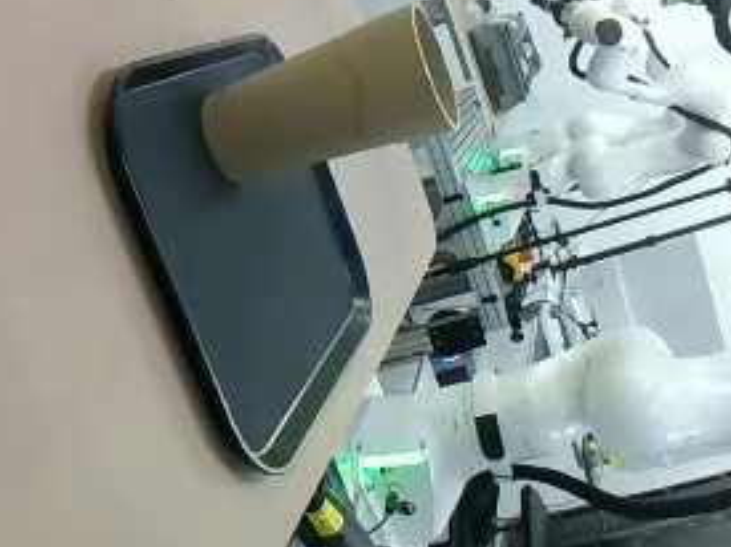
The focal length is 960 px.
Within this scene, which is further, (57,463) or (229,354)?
(229,354)

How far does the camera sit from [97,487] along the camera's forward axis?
42.0cm

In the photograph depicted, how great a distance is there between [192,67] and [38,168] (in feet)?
0.836

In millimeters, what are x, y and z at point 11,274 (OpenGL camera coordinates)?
(-157, 0, -409)

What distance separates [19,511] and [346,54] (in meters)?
0.346

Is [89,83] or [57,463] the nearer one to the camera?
[57,463]

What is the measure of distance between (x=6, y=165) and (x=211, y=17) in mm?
408

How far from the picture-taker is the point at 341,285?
88.8cm

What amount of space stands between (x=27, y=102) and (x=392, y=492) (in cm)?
65.8

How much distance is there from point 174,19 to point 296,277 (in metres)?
0.228

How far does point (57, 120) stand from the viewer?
0.491m

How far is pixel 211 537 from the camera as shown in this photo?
50.6cm

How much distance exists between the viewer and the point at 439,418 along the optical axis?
3.334ft

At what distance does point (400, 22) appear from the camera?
0.575 m

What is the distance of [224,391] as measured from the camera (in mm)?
578

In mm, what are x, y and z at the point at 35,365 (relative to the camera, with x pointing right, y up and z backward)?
(-144, -40, -405)

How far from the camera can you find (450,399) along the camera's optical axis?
1034 millimetres

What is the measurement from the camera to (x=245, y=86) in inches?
24.73

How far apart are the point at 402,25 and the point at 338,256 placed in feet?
1.212

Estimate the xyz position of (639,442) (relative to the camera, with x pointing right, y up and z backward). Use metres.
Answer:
(0.299, -0.179, -1.008)
